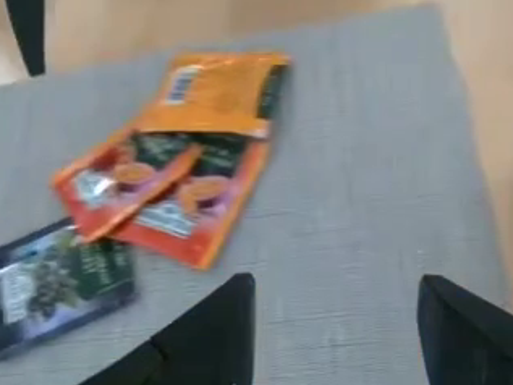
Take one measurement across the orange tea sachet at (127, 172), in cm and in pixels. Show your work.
True size ≈ 7.6 cm
Edge pixels: (68, 213), (183, 135)
Apparent size = √((183 − 68)² + (213 − 135)²) = 139 px
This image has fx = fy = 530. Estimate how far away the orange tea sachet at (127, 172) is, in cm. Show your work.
Distance from the camera = focal length × true size / apparent size = 530 × 7.6 / 139 = 29.0 cm
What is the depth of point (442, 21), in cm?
29.6
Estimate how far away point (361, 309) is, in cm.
22.8
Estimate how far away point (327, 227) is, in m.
0.251
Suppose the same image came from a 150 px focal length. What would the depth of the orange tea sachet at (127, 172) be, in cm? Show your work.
Distance from the camera = focal length × true size / apparent size = 150 × 7.6 / 139 = 8.2 cm
